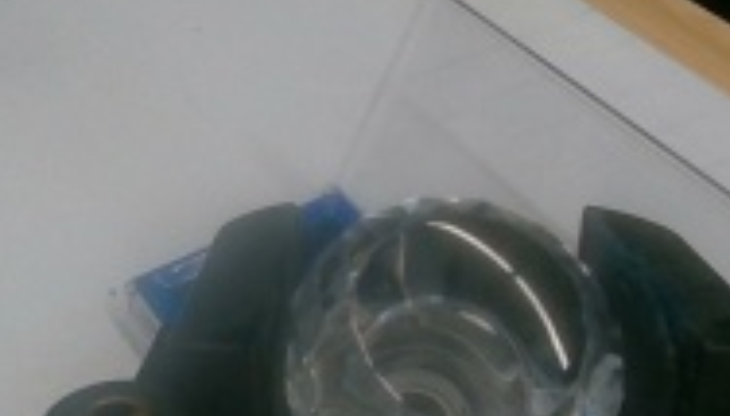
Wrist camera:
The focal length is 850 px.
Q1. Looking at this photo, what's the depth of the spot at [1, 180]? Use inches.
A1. 12.7

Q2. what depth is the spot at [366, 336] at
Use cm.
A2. 9.3

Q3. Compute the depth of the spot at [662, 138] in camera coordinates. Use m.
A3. 0.392

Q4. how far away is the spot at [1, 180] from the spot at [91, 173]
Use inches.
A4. 1.3

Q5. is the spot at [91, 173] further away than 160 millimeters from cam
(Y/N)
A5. Y

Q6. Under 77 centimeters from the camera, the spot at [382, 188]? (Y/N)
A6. Y

